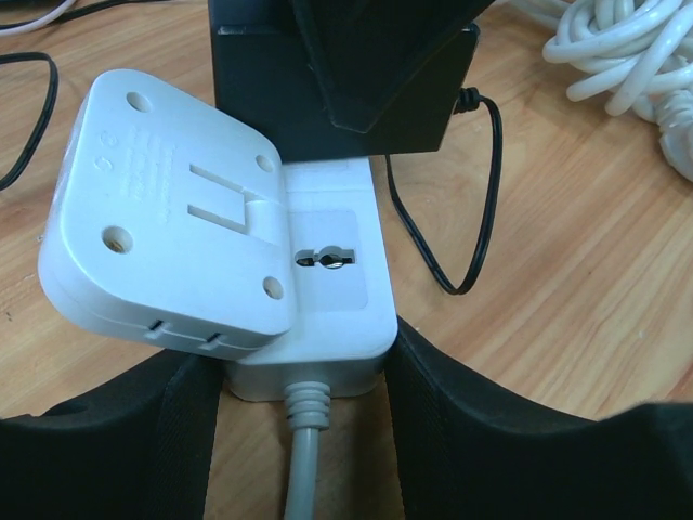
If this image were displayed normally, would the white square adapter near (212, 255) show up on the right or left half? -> left
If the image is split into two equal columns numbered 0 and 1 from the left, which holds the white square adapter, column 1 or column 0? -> column 0
